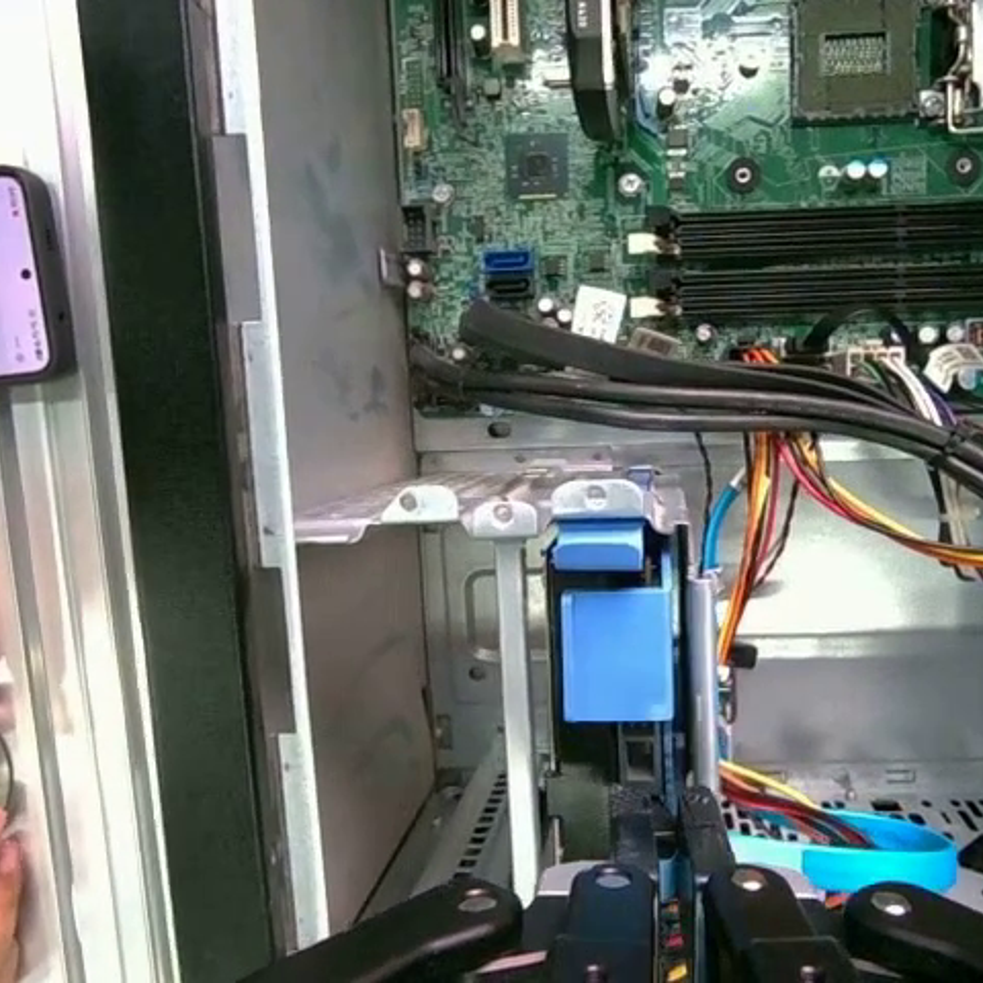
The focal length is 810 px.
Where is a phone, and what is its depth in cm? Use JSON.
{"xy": [13, 312], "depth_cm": 30.3}
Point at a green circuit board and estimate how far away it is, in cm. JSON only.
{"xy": [732, 52], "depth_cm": 27.4}
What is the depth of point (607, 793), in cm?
16.4
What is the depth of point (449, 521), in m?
0.155
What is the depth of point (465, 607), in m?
0.317
